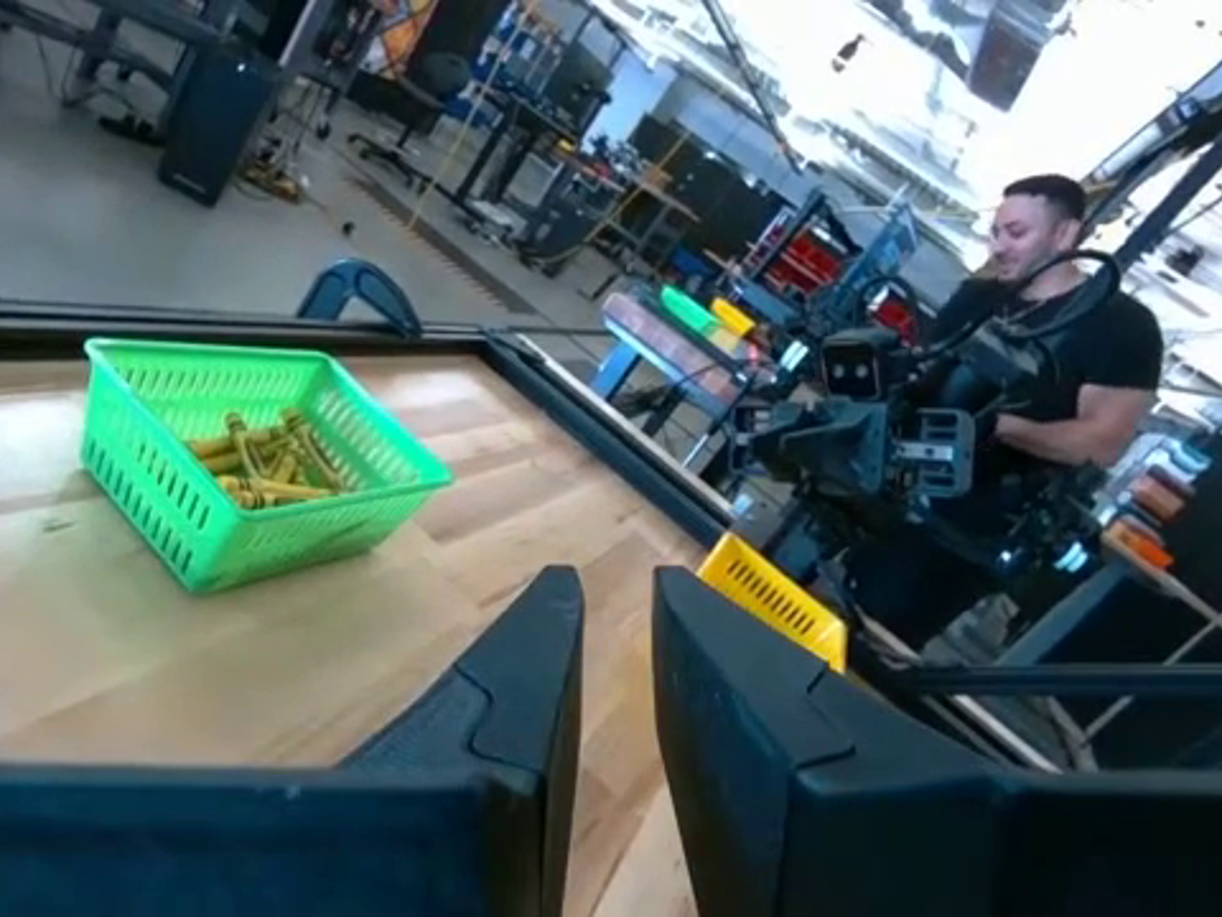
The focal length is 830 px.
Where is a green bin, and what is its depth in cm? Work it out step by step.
Location: (166, 385)
Endpoints: (83, 461), (449, 483)
Size in the image = sqrt((449 - 83)^2 + (483 - 461)^2) = 367 px
Actual size ≈ 16.7 cm
Depth = focal length * actual size / size in the image = 830 * 16.7 / 367 = 37.8 cm
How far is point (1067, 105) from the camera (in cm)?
372.2
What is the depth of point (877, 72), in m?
4.054
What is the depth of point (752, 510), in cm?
84.1
